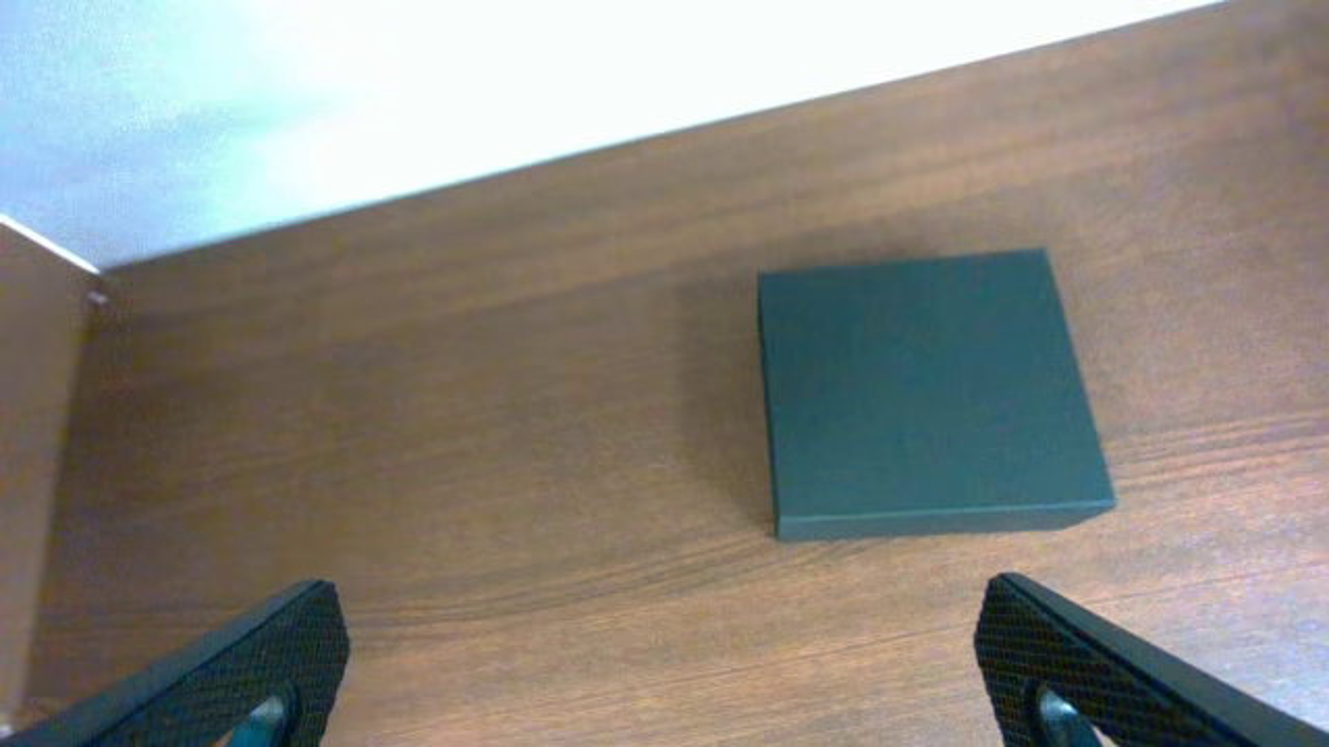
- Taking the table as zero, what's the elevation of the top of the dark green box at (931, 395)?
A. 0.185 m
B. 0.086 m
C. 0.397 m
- B. 0.086 m
